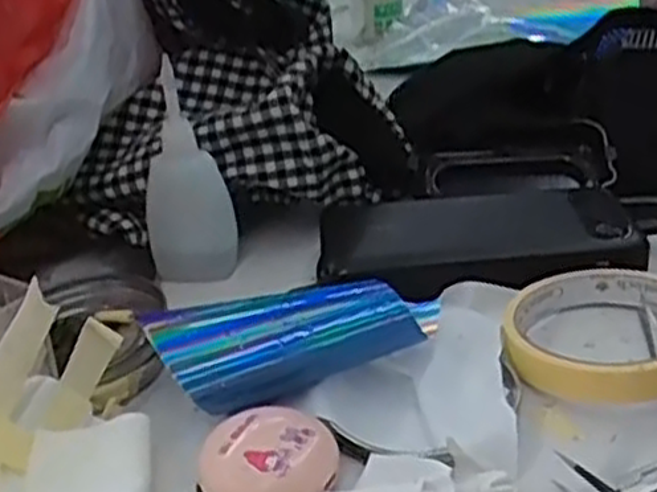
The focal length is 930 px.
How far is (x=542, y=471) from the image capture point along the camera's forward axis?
0.33 m

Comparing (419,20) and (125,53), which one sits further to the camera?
(419,20)

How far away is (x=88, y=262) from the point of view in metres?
0.50

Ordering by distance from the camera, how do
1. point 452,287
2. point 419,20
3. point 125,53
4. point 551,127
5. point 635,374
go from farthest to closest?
point 419,20
point 551,127
point 125,53
point 452,287
point 635,374

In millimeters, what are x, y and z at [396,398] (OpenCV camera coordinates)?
(28, 62, 373)

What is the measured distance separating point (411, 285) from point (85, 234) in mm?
186

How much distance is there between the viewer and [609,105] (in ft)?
1.84

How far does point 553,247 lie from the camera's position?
0.44m

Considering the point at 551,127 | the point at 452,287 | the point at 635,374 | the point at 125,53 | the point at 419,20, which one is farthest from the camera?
the point at 419,20

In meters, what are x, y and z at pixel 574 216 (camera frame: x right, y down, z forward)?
(0.122, -0.015, 0.453)

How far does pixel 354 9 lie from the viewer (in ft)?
2.78

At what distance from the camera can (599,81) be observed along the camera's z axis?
561 mm

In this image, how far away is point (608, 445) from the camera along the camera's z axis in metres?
0.35

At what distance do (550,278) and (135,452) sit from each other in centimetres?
20.6

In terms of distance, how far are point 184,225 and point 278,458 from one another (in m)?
0.18

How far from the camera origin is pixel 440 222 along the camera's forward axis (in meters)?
0.47

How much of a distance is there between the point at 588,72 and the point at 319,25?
6.76 inches

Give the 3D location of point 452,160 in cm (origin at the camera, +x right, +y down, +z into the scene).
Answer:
(7.3, -5.1, 54.5)

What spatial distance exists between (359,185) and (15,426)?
0.790ft

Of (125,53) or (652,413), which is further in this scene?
(125,53)

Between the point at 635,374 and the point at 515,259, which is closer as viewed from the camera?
the point at 635,374

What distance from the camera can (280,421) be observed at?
0.34 meters

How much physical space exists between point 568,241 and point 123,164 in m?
0.23
